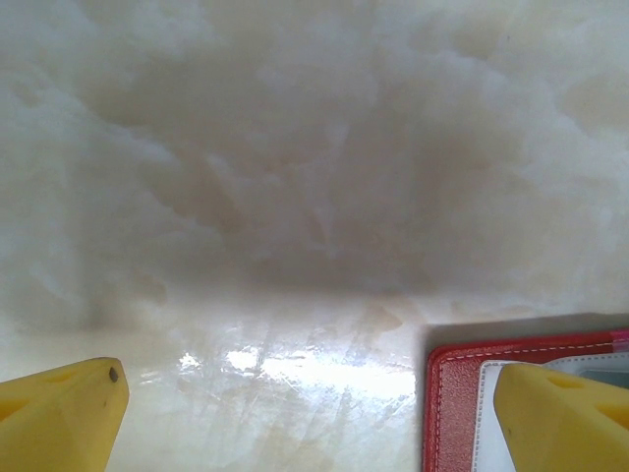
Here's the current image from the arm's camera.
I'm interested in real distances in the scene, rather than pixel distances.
Straight-line distance, pixel (29,317) to pixel (238,226): 0.06 m.
The image puts pixel (305,305) at a depth of 0.11 m.
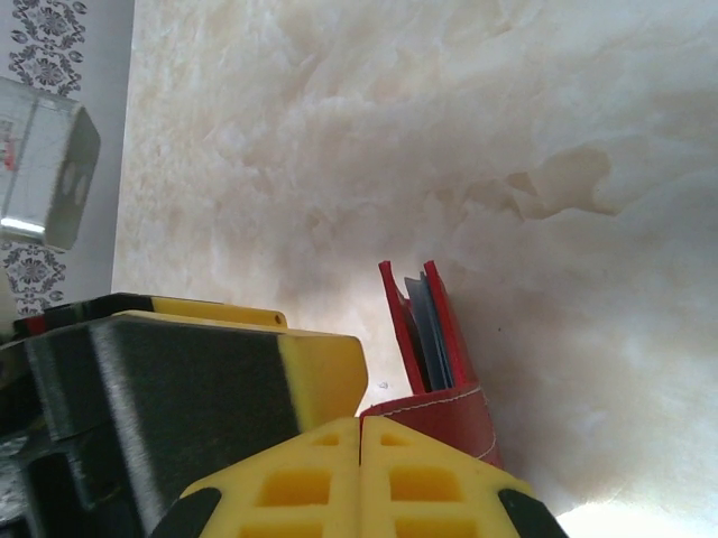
Straight-line distance, pixel (322,456) to pixel (342,172): 0.21 m.
The image puts pixel (190,46) at a depth of 0.41 m.
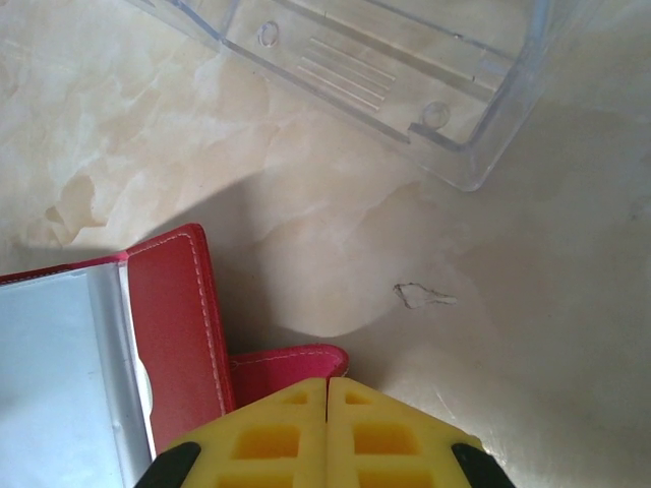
Straight-line distance, pixel (65,417) to pixel (269,70): 0.15 m.
The image puts pixel (65,417) at a depth of 0.16 m.
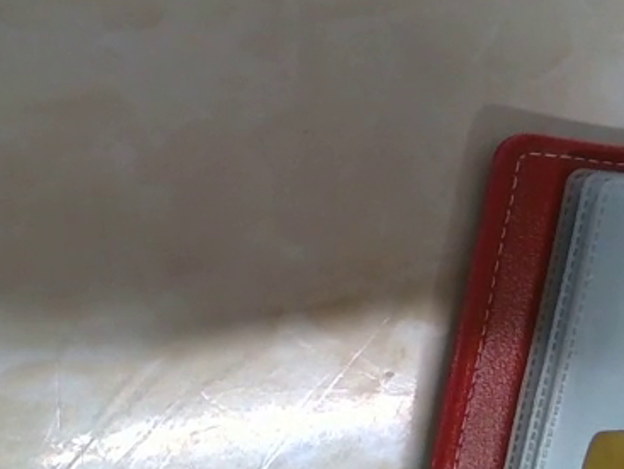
Straight-line distance, pixel (213,126) to pixel (279,230): 0.02 m.
The image puts pixel (33,364) at a depth of 0.11 m.
